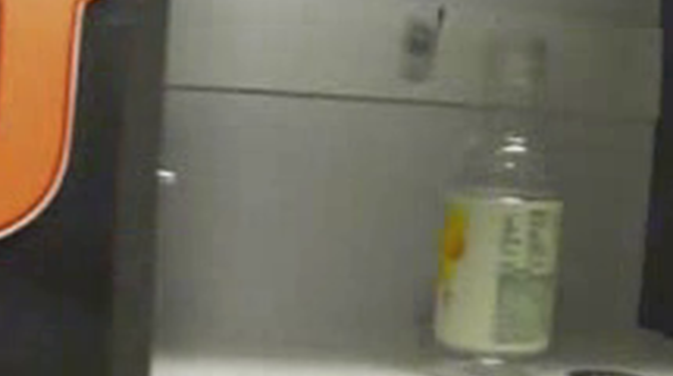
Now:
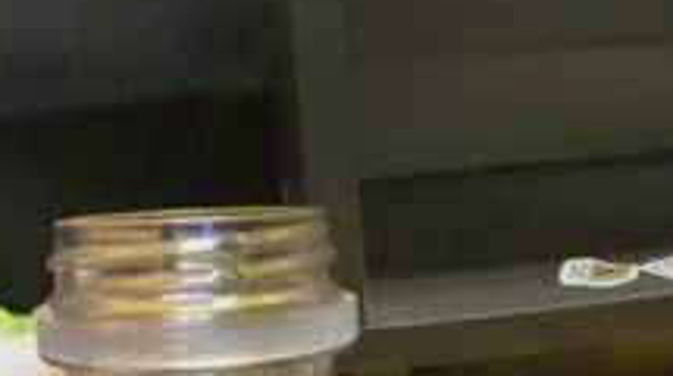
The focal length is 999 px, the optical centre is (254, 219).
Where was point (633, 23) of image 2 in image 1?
out of view
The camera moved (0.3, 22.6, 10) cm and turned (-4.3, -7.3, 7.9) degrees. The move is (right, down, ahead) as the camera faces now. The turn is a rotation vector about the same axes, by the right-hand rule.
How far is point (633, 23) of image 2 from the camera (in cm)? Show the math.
In image 1: out of view, so can't triangulate
Estimated depth ≈ 50.5 cm
